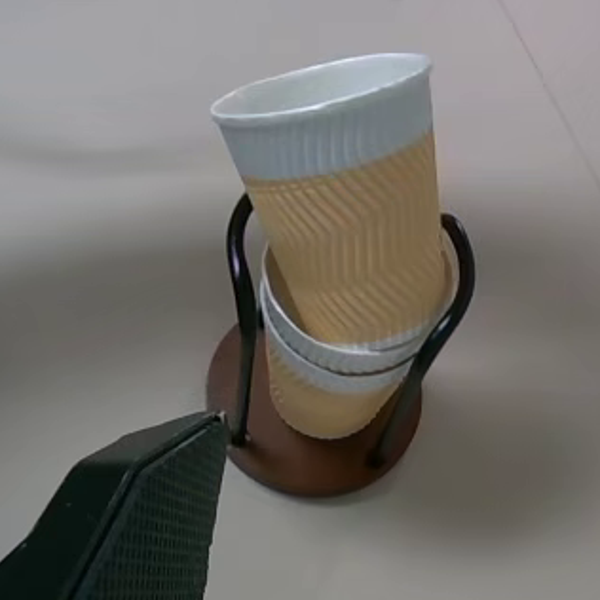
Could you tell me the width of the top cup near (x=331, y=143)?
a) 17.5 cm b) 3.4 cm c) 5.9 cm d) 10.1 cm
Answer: c)
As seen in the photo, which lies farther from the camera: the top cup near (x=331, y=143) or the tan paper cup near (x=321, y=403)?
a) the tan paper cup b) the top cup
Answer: a)
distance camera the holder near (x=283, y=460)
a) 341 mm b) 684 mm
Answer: a)
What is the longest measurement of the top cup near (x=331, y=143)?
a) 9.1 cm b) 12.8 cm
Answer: a)
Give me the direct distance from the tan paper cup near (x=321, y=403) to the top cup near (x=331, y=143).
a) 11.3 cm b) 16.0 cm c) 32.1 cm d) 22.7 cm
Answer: a)
